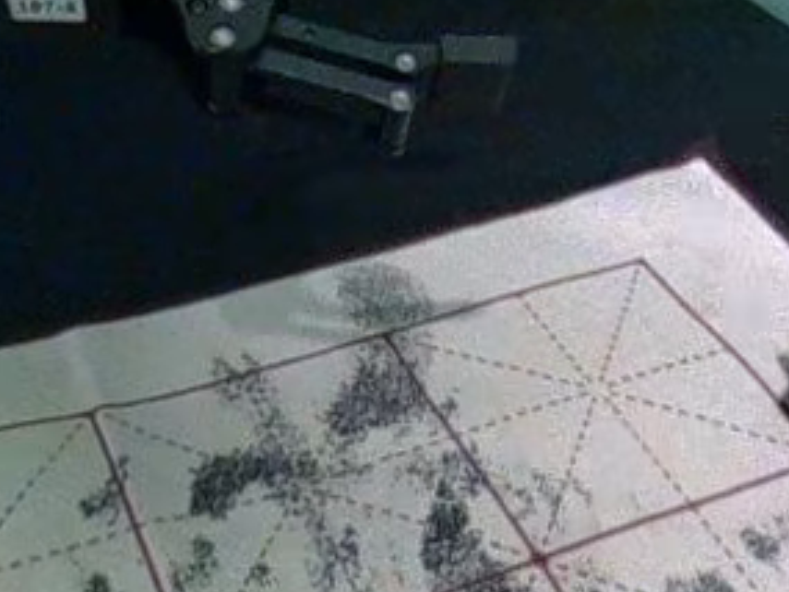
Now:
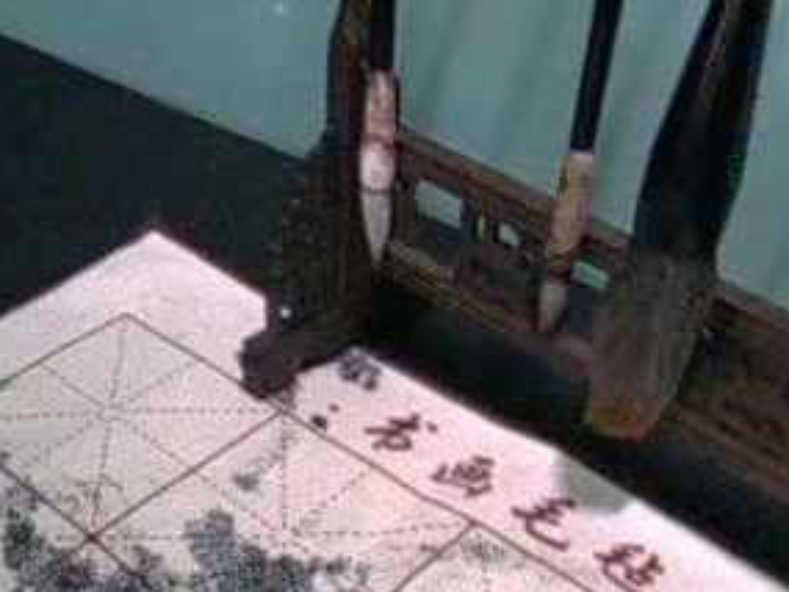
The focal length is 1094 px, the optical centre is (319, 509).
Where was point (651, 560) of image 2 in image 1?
out of view
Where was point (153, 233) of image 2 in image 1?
[699, 162]
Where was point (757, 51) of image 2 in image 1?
out of view
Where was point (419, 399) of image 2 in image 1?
out of view
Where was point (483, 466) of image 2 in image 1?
out of view
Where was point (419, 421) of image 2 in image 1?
out of view
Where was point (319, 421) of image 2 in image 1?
out of view
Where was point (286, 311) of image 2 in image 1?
out of view
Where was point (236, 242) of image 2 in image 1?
out of view
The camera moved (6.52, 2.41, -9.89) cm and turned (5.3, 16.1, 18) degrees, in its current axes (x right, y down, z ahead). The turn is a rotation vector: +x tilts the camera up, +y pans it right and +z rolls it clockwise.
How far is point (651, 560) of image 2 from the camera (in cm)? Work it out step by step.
Same point in image 1: out of view, so can't triangulate
Estimated depth ~ 38.3 cm
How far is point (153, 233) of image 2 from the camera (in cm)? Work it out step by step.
Same point in image 1: (699, 162)
Lens distortion: small
Corrected for the turn = (699, 162) rotated by (-5.3, -16.1, -18) degrees = (276, 235)
Parallax in x = 276 - 153 = 123 px
Pixels from centre = 276 - 319 = -43 px
Depth = (focal length * move right - pixels from centre * move ahead) / parallax = (1094 * 6.52 - (-43) * (-9.89)) / 123 = (7132.88 - 425.27) / 123 = 6707.61 / 123 = 54.5 cm
